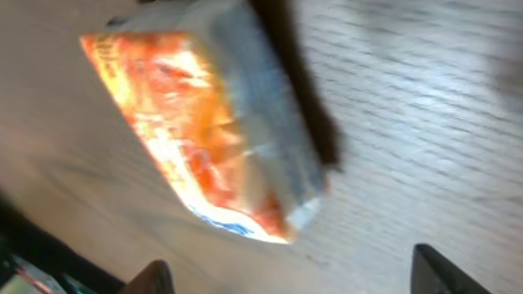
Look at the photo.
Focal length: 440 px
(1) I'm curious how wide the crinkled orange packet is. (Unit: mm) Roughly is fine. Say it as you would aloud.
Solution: forty-six millimetres
